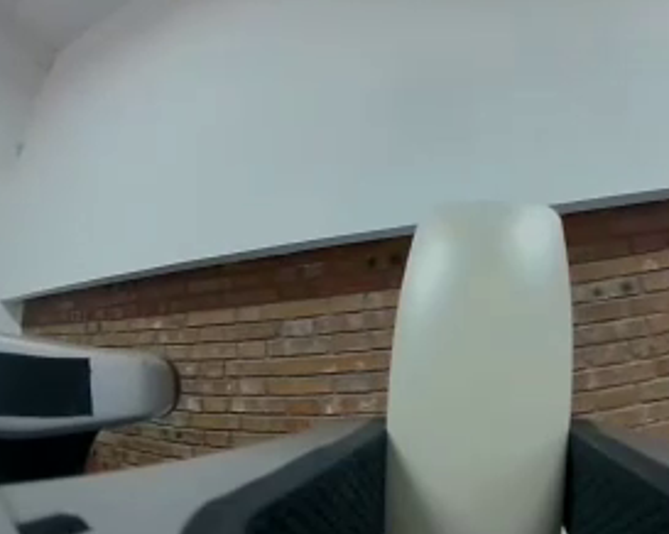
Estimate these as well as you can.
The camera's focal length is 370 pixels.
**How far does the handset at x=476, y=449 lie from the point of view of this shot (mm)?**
92 millimetres.

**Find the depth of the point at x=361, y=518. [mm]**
92 millimetres.

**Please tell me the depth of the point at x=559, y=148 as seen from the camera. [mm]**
814 millimetres.

